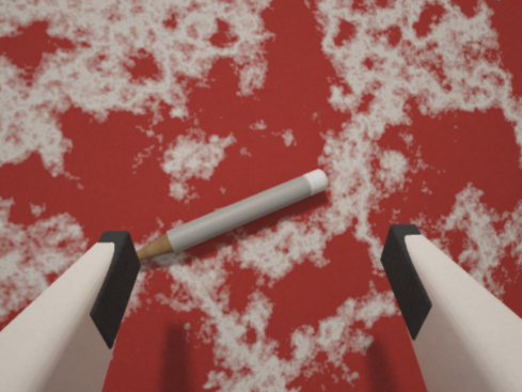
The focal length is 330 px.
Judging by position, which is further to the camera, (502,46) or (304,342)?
(502,46)

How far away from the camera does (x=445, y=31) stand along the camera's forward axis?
181mm

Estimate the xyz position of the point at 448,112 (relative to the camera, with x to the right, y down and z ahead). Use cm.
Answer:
(10.2, -4.5, 17.9)

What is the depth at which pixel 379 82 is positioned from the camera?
0.171m

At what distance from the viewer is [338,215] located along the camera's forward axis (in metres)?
0.163

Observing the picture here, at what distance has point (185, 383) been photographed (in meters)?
0.145

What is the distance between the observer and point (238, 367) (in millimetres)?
149

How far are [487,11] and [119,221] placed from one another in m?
0.228

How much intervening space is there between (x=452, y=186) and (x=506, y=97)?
6.4 cm

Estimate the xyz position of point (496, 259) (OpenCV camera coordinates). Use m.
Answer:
(0.129, 0.035, 0.180)

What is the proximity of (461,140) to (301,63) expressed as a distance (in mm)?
98

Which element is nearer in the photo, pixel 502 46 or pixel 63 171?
pixel 63 171

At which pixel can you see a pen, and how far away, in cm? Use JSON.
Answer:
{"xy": [235, 215], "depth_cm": 14.3}

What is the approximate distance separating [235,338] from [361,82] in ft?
0.459

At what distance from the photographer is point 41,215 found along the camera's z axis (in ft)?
0.451

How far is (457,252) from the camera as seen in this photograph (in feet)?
0.574

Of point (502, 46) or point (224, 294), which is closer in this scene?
point (224, 294)

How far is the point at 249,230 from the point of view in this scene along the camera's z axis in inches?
6.06
